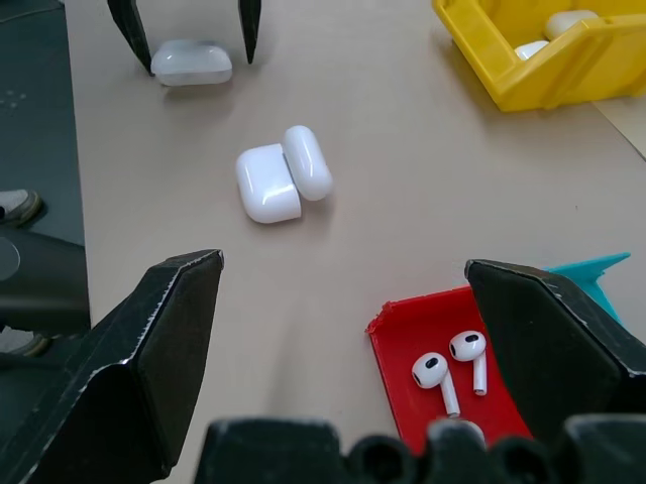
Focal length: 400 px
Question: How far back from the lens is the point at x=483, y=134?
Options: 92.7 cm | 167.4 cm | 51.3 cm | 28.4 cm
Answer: 28.4 cm

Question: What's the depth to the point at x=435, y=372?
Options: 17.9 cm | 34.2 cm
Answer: 17.9 cm

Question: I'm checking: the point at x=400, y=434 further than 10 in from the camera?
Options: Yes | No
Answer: No

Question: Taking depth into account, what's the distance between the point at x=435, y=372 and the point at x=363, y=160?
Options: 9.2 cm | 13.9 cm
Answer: 13.9 cm

